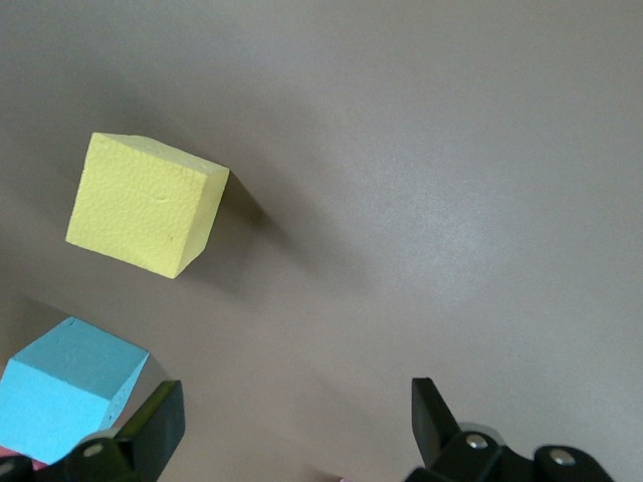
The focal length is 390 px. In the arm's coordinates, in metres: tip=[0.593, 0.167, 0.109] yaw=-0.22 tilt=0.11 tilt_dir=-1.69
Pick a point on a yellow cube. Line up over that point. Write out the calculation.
Yellow cube: at (148, 198)
Spot straight below the gripper: (305, 291)
Gap right in the image ≈ -0.078 m
Gap up in the image ≈ 0.073 m
Image right, in the arm's axes = (cos(yaw), sin(yaw)) = (cos(-0.22), sin(-0.22)) = (0.976, -0.218)
Image up, in the arm's axes = (-sin(yaw), cos(yaw)) = (0.218, 0.976)
Move = gap right × image right + gap up × image up = -0.078 × (0.976, -0.218) + 0.073 × (0.218, 0.976) = (-0.060, 0.088) m
Target = tip + move = (0.593, 0.167) + (-0.060, 0.088) = (0.533, 0.255) m
Distance to move = √((-0.060)² + 0.088²) = 0.107 m
Lined up to begin with (within 0.02 m)? 0.107 ≥ 0.02, so no
